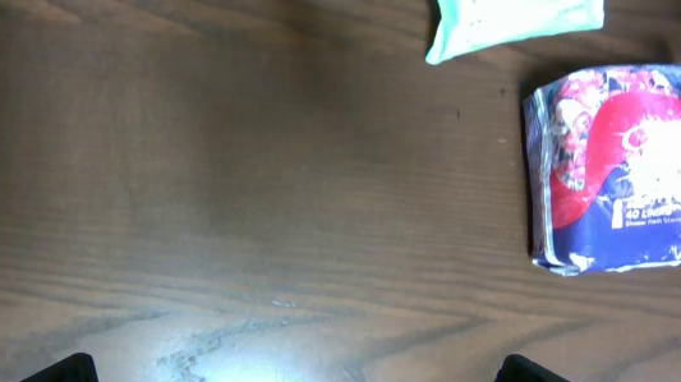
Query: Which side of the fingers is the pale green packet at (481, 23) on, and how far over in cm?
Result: Right by 13.1 centimeters.
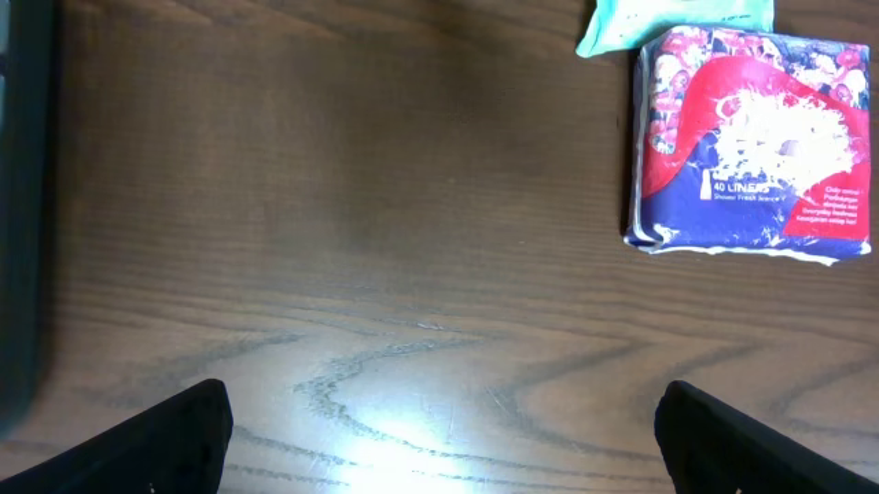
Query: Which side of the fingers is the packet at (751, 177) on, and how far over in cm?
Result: Right by 16.6 centimeters.
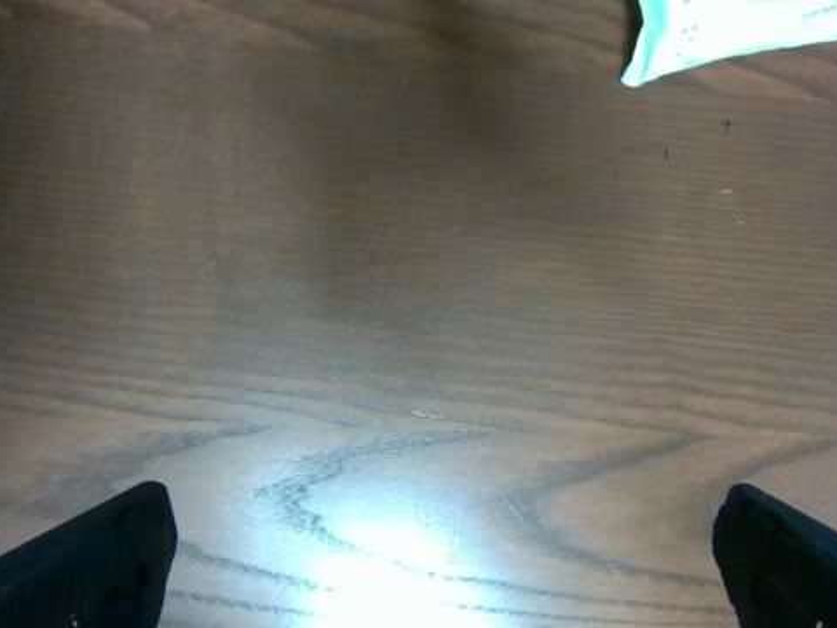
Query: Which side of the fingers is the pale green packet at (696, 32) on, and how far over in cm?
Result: Right by 13.1 centimeters.
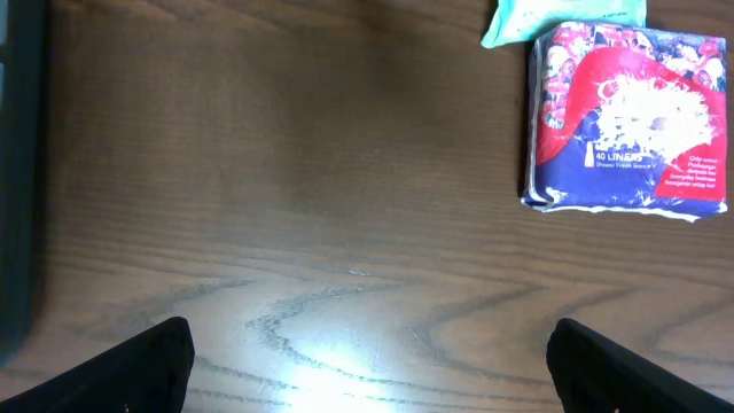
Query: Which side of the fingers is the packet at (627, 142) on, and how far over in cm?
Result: Right by 16.6 centimeters.
